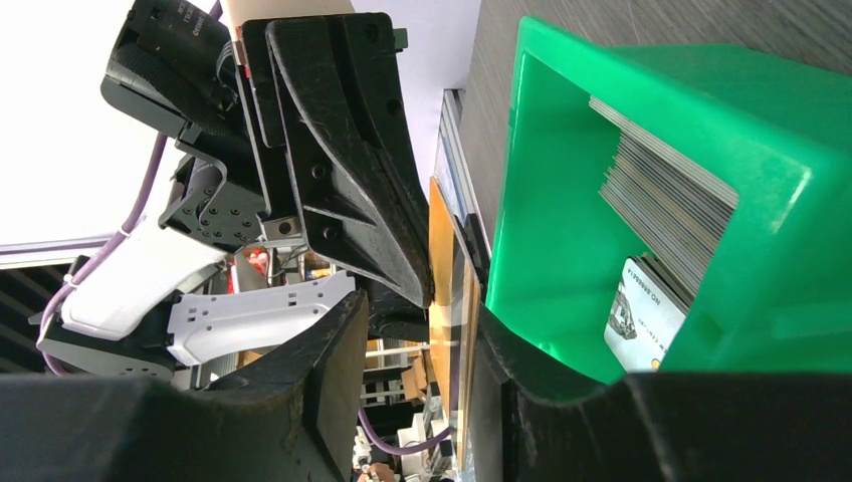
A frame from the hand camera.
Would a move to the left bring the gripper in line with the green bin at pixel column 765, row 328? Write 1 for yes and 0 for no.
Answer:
0
